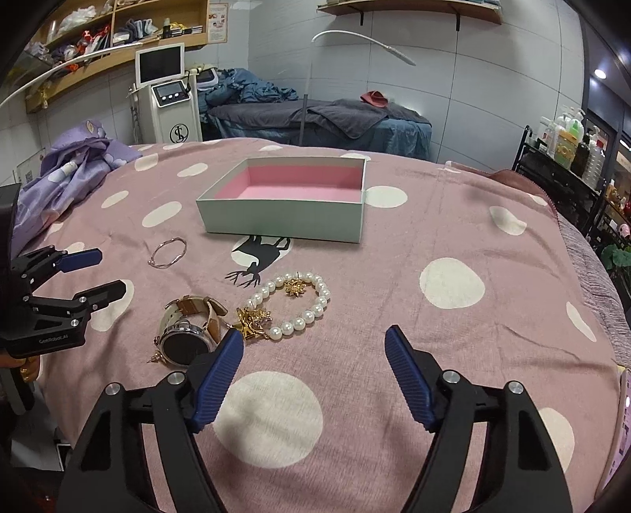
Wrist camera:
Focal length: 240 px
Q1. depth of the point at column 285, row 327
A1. approx. 171 mm

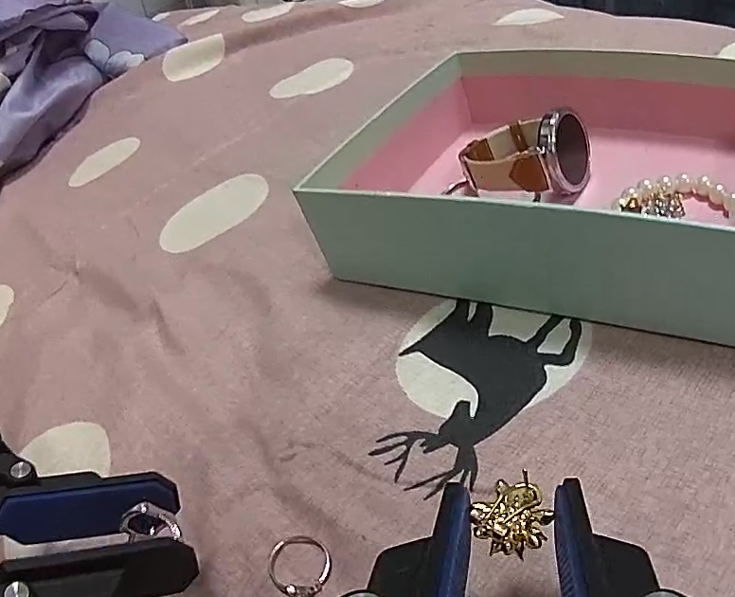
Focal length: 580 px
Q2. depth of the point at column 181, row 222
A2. approx. 331 mm

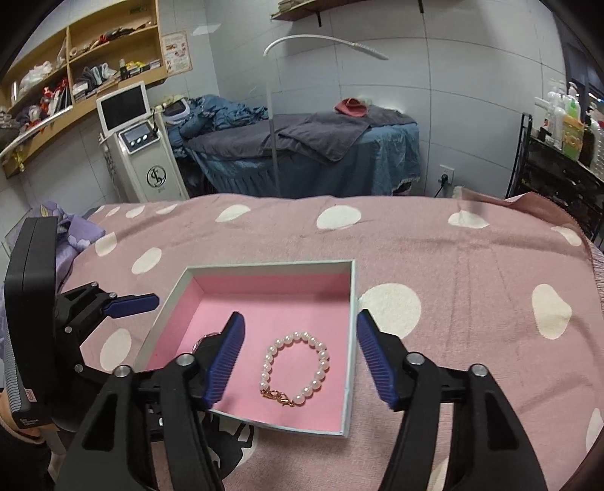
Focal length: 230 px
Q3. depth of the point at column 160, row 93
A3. approx. 1642 mm

